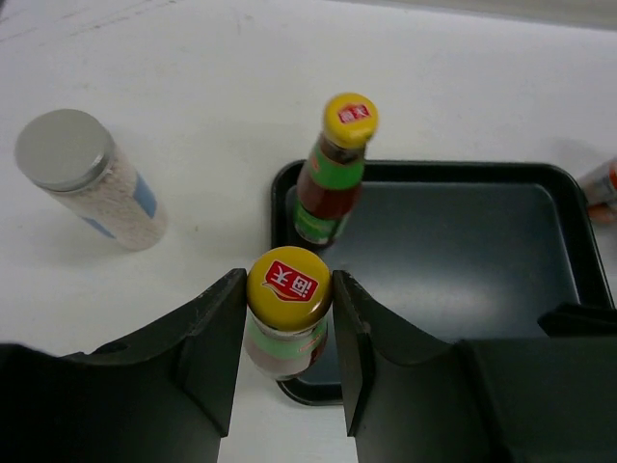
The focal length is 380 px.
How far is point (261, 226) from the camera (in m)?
0.40
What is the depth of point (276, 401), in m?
0.34
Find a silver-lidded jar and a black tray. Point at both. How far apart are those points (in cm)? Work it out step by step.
Silver-lidded jar: at (67, 153), depth ≈ 24.6 cm
Black tray: at (468, 248), depth ≈ 40.6 cm
Difference in the image plane ≈ 34.1 cm
Depth difference = 40.6 - 24.6 = 16.0 cm
Total distance = √(difference in the image plane² + depth difference²) = √(34.1² + 16.0²) = 37.7 cm
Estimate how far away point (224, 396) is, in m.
0.11
